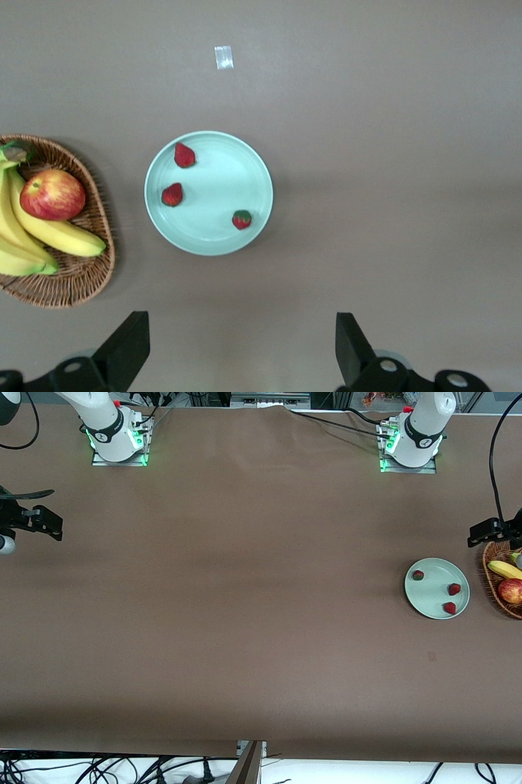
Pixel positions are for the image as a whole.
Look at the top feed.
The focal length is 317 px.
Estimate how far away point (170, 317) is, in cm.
56.4
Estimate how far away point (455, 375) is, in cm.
9.6
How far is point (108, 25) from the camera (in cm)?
44.7
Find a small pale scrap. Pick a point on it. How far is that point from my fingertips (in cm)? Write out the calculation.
Where the fingertips would meet: pixel (244, 318), depth ≈ 16.4 cm
Small pale scrap: pixel (223, 57), depth ≈ 46.5 cm
Ahead = object depth - fingertip depth = 46.5 - 16.4 = 30.1 cm
Right of the fingertips ≈ -4.8 cm
Down from the fingertips ≈ -27.2 cm
Total distance = √(ahead² + right² + down²) = √(30.1² + (-4.8)² + (-27.2)²) = 40.9 cm
